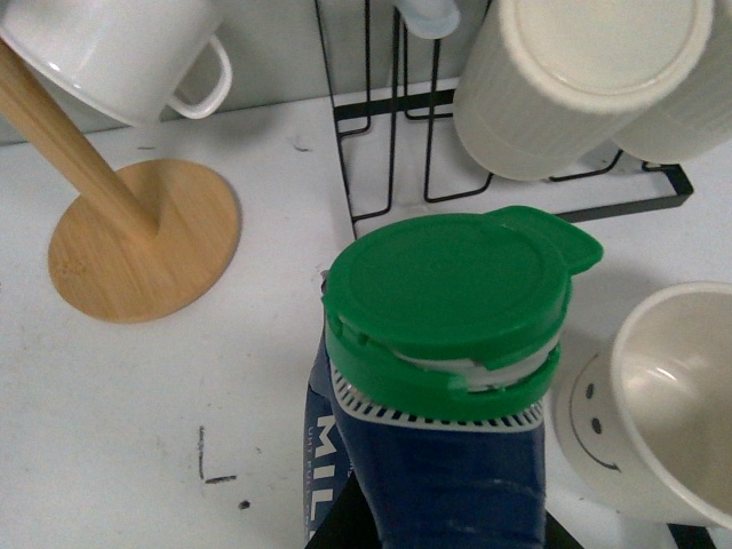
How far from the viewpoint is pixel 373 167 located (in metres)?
0.33

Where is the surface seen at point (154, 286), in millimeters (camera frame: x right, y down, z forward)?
(-133, 3, 286)

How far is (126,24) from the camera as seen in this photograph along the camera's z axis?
0.19 metres

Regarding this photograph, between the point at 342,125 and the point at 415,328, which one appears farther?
the point at 342,125

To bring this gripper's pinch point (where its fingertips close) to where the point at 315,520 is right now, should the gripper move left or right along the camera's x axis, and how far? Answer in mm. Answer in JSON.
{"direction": "left", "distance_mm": 21}

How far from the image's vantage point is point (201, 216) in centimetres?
30.9

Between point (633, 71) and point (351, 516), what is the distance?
0.17 metres

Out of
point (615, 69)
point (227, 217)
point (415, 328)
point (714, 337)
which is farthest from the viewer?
point (227, 217)

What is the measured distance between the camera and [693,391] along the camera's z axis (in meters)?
0.24

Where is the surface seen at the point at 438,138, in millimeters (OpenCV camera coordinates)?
(55, -108, 344)

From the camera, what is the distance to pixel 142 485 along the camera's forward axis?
0.797ft

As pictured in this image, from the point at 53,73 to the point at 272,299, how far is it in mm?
159

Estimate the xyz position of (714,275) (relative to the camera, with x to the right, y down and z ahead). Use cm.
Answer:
(21.8, -0.4, 28.3)

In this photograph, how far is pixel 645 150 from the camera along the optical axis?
244 mm

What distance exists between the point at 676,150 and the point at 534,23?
13.0cm

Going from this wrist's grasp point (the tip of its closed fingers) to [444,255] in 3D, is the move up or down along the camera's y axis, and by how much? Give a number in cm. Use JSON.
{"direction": "up", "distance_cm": 2.6}

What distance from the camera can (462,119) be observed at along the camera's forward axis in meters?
0.23

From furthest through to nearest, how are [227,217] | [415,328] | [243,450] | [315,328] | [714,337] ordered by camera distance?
[227,217] → [315,328] → [243,450] → [714,337] → [415,328]

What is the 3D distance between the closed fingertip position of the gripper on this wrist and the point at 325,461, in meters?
0.03

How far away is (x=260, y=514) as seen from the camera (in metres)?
0.23

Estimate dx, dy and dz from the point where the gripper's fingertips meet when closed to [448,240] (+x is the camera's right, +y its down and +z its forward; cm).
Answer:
(0.5, -2.8, -2.6)

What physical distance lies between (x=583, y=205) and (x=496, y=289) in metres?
0.28

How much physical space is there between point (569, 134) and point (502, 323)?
154mm

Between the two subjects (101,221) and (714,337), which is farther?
(101,221)

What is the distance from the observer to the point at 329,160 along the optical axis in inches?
13.50

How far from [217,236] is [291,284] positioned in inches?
2.32

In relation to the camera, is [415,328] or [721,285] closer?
[415,328]
